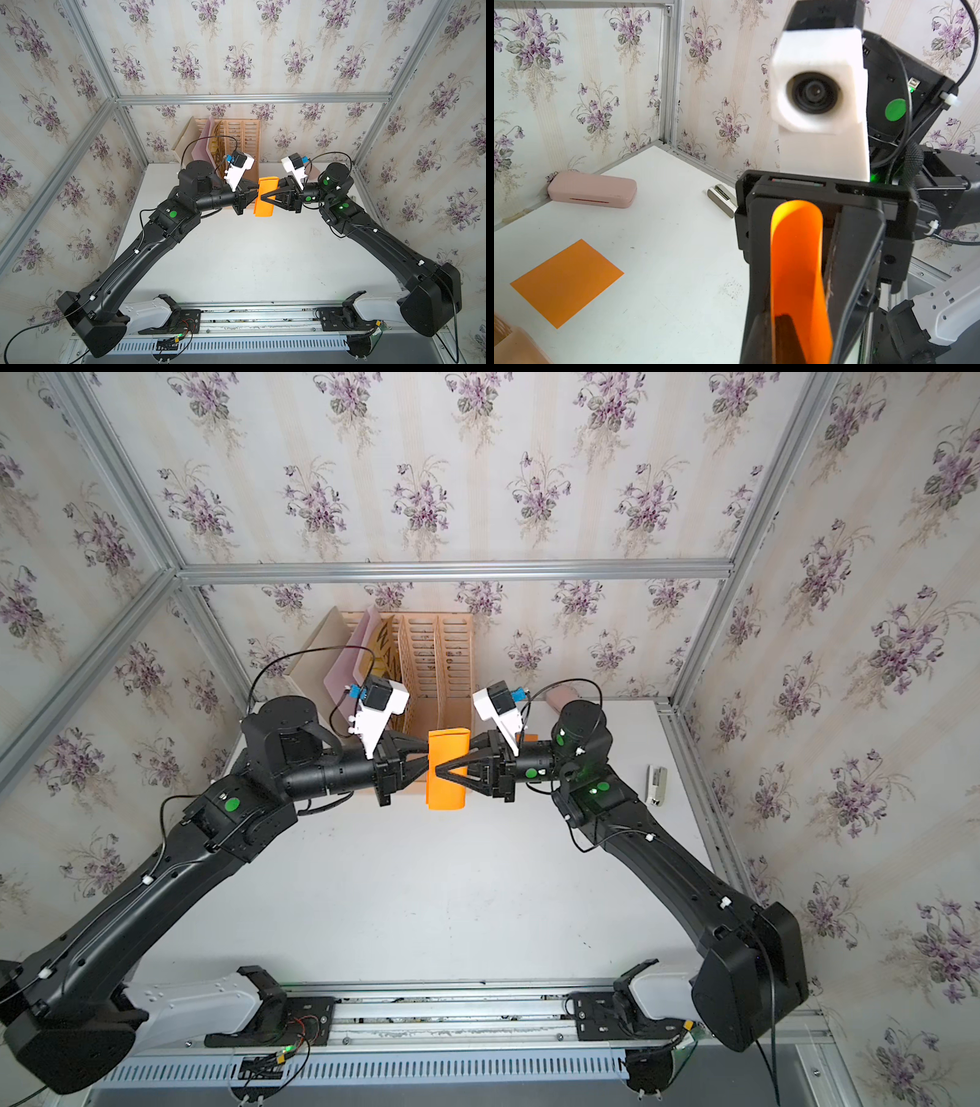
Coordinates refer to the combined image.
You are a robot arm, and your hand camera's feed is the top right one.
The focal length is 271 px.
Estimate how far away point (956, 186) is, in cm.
23.5
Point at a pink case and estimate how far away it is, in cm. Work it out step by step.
Pixel: (592, 189)
Opposite edges: (590, 204), (593, 173)
Apparent span = √((593 − 590)² + (204 − 173)²) = 31 px
True span ≈ 7.2 cm
Depth = focal length × true span / apparent span = 271 × 7.2 / 31 = 62.9 cm
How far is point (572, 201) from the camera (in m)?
0.596
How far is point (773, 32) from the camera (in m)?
0.669
